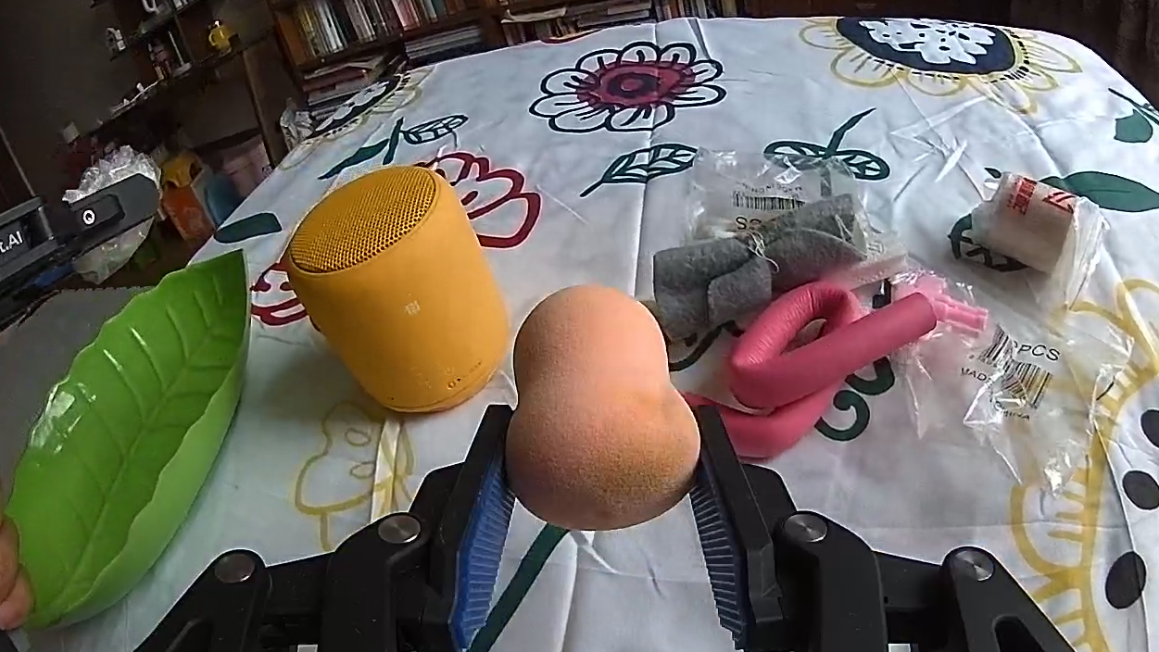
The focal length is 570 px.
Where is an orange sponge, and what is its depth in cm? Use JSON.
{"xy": [595, 417], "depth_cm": 9.7}
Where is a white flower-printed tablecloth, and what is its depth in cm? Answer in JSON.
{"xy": [928, 102], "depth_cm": 32.2}
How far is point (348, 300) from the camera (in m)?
0.173
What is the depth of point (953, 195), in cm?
25.2
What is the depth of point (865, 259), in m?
0.206
